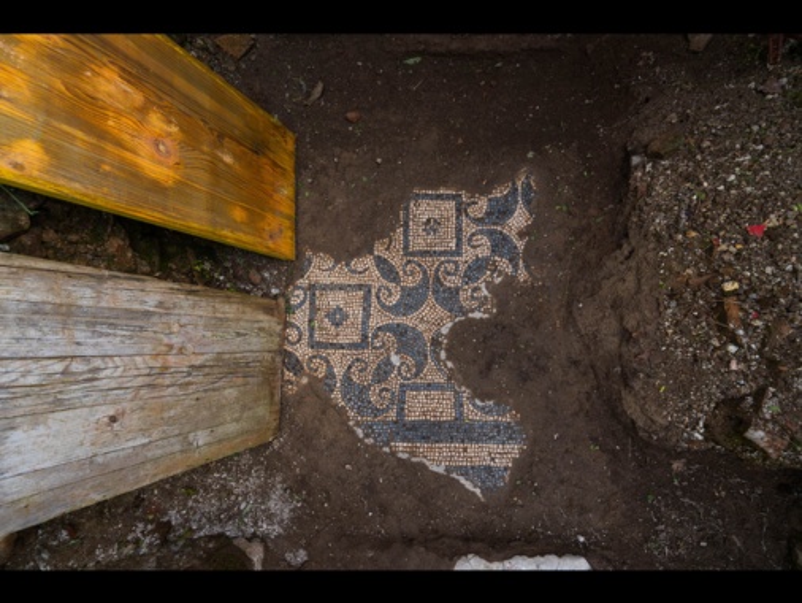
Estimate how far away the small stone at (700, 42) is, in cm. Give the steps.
Opposite edges: (687, 37), (712, 37)
True size ≈ 4.7 cm
Apparent size = 712 - 687 = 25 px
Focal length ≈ 490 px
Distance from the camera = focal length * true size / apparent size = 490 * 4.7 / 25 = 92.1 cm
